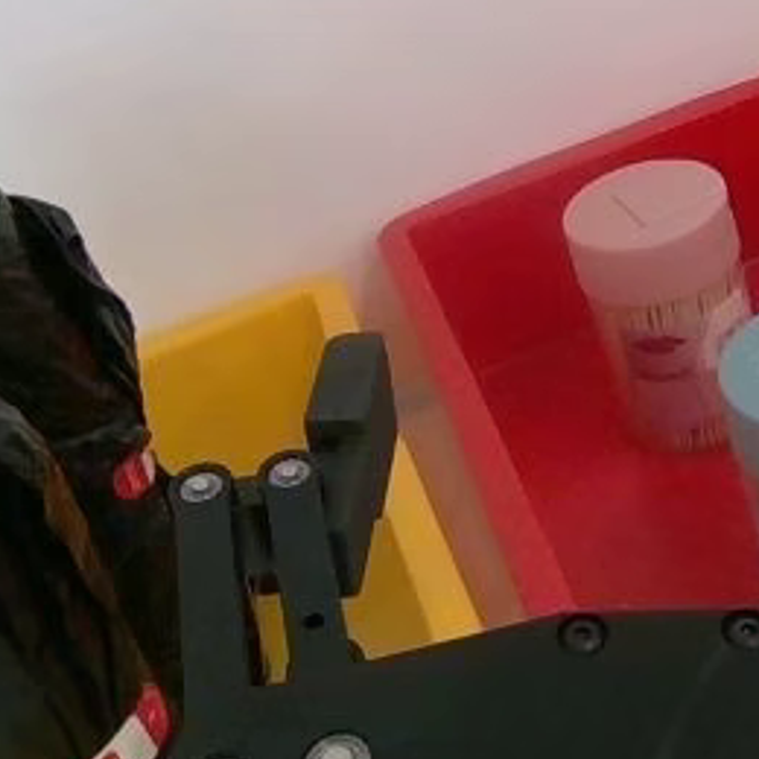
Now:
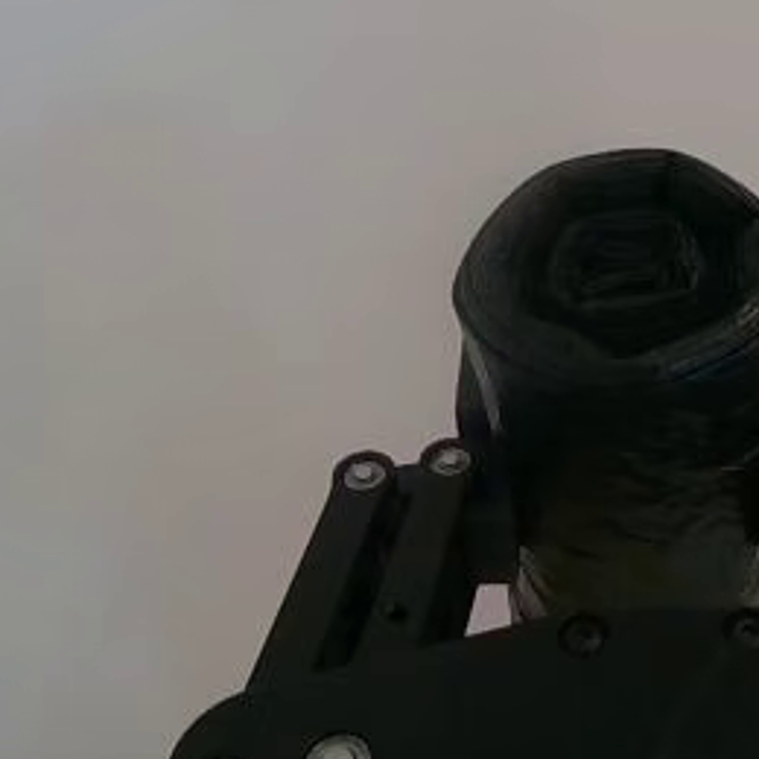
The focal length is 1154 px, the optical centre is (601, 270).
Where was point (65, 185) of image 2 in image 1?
out of view
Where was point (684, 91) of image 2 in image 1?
out of view
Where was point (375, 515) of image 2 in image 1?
on the gripper
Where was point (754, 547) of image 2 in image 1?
moved
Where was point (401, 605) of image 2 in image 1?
on the gripper
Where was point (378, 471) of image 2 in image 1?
on the gripper
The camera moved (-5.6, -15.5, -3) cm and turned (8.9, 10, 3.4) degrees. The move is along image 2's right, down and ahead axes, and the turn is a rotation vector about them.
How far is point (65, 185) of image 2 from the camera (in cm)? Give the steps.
Same point in image 1: out of view, so can't triangulate
Depth ≈ 30.9 cm
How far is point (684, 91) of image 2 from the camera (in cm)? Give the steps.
Same point in image 1: out of view, so can't triangulate
Depth ≈ 44.4 cm
